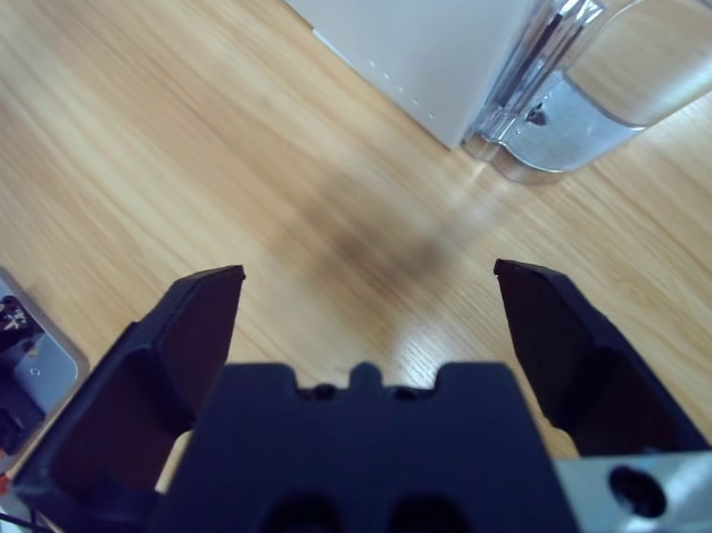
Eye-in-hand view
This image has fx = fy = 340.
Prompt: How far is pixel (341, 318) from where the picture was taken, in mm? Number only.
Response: 220

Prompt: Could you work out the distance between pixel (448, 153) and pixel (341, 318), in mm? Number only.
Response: 129

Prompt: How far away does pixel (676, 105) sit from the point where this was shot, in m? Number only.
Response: 0.124

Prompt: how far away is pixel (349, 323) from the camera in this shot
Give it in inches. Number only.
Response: 8.6

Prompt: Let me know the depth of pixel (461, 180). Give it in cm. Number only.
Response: 22.2

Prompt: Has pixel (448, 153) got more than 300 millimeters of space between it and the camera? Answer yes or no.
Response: No

